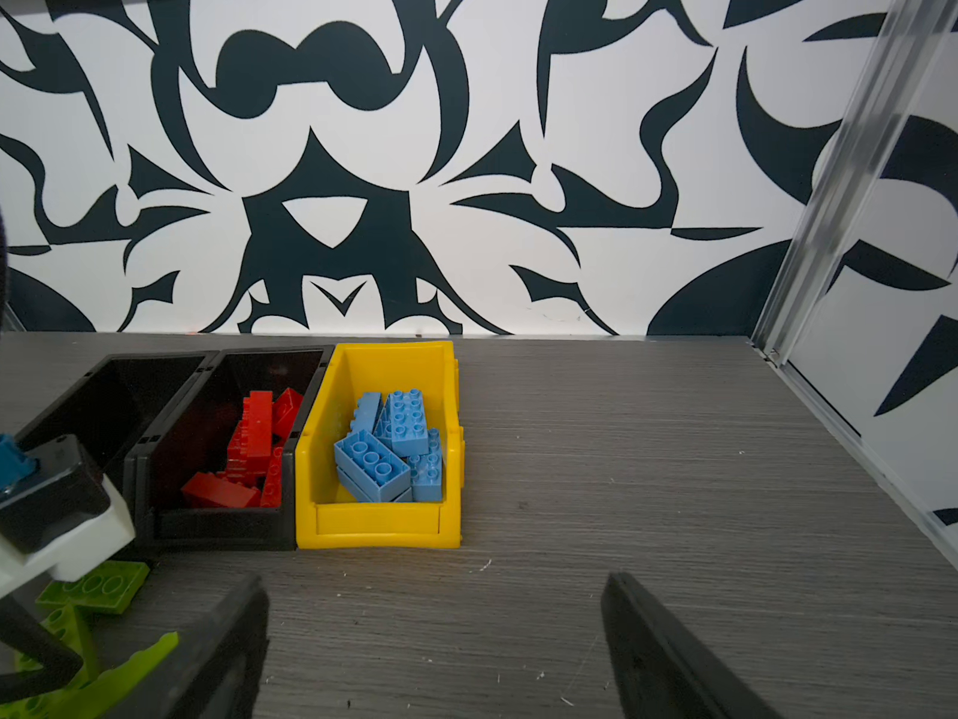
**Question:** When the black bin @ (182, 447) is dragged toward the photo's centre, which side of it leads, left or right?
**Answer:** right

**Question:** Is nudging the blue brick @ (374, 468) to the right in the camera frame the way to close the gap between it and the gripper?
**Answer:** yes

